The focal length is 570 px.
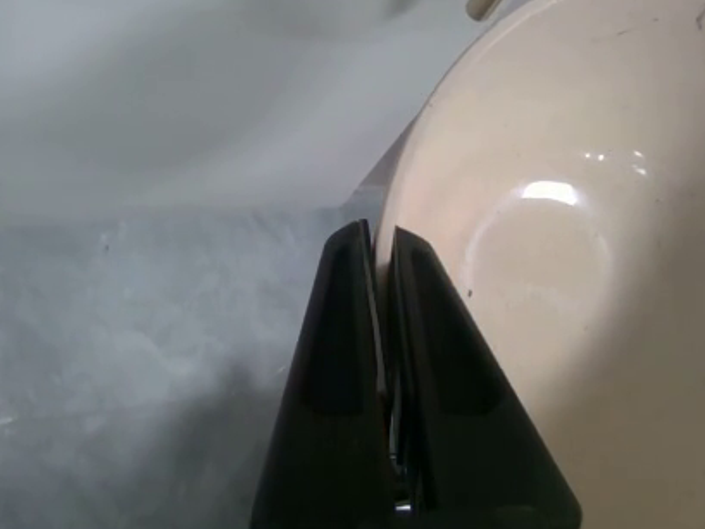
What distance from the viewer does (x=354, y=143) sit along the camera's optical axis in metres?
0.47

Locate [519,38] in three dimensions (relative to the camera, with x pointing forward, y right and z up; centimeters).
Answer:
(13.1, 3.8, 5.2)

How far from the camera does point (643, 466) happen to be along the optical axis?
6.48 inches

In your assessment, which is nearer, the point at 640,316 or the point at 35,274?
the point at 640,316

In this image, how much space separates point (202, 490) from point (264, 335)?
0.21 metres

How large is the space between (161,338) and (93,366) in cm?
8.6

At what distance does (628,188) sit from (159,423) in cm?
65.4

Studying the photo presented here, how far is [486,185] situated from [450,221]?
16 mm

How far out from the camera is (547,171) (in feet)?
0.57

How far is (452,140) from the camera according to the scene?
146mm

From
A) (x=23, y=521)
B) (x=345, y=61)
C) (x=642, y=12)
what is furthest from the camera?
(x=23, y=521)

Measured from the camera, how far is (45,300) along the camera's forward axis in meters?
0.68

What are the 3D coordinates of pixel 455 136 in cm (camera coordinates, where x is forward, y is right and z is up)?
(14.6, 2.6, 3.3)

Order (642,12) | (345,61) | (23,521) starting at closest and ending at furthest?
(642,12) → (345,61) → (23,521)

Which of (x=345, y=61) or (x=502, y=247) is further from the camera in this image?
(x=345, y=61)

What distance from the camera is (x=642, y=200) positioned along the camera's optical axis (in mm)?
179

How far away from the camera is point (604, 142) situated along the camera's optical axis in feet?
0.56

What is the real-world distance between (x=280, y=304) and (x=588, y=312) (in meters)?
0.59

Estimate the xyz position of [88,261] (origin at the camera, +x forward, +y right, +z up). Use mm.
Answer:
(692, -330, 4)

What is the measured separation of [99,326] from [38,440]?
5.95 inches

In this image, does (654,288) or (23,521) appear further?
(23,521)

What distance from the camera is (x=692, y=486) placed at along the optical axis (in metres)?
0.16

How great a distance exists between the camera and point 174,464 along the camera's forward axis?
0.70 metres
